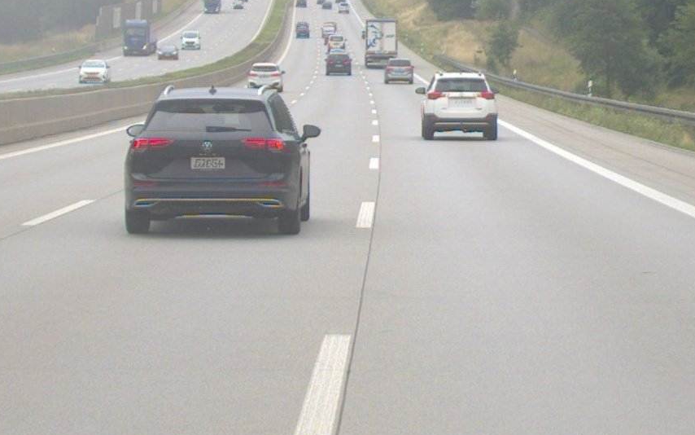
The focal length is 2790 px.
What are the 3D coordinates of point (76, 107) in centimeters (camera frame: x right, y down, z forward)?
(-705, -282, 7248)

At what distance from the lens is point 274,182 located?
24.8 meters

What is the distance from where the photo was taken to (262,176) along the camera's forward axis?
24.8 metres

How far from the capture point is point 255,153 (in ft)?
81.3

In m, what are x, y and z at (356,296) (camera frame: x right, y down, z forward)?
(0.07, 0.55, 19.52)

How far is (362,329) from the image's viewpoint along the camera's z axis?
17.1 m

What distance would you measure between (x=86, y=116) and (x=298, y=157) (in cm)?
4980

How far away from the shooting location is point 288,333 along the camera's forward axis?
16.8 m

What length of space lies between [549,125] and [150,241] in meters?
53.1

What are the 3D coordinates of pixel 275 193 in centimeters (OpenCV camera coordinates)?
(-63, -21, 2447)

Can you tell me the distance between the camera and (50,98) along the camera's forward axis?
67.9 m

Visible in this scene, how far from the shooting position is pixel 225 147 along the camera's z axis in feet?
81.1

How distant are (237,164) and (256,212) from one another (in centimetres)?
48

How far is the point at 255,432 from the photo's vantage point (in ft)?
39.9

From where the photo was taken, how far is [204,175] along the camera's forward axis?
24691 mm
